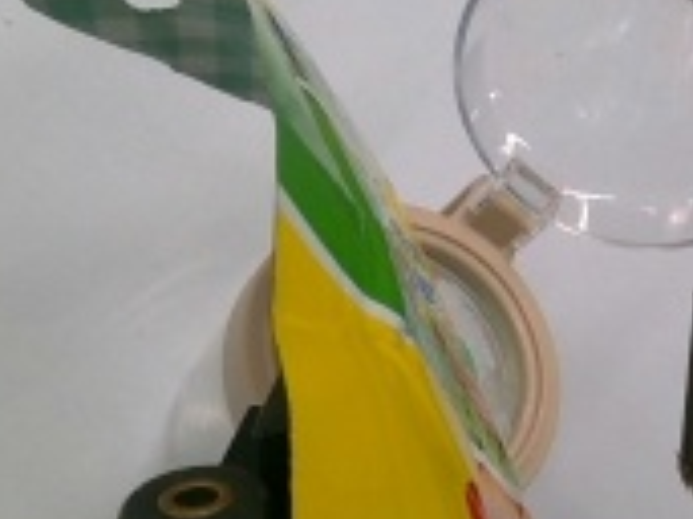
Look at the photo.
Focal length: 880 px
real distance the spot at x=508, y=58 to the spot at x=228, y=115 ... 146 millimeters
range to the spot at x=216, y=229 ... 301 millimeters
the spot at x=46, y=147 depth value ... 292 millimeters
